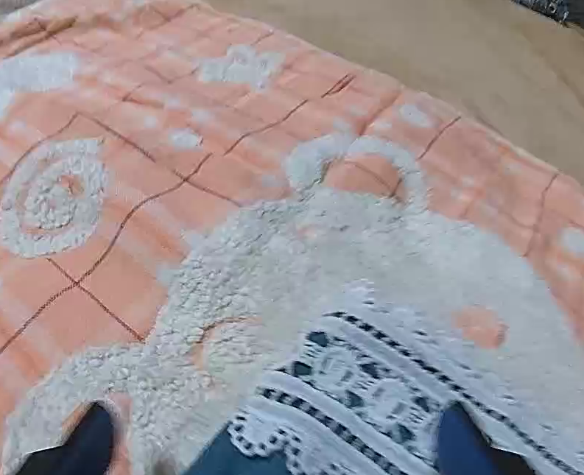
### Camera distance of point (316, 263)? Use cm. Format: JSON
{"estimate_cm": 19.1}

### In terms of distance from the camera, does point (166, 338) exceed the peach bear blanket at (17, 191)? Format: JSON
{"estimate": false}

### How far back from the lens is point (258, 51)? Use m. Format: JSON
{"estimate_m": 0.319}

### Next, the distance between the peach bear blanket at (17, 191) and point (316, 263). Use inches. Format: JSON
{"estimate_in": 5.9}

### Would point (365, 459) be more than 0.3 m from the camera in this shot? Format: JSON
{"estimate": false}

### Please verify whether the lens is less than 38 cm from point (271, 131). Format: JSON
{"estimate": true}

